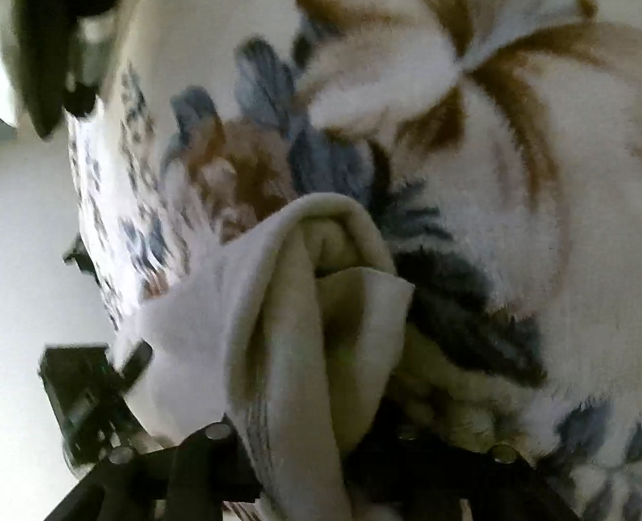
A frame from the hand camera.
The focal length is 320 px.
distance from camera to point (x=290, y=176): 126mm
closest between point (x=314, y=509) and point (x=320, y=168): point (x=314, y=509)
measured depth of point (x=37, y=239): 1386mm
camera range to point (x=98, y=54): 254mm
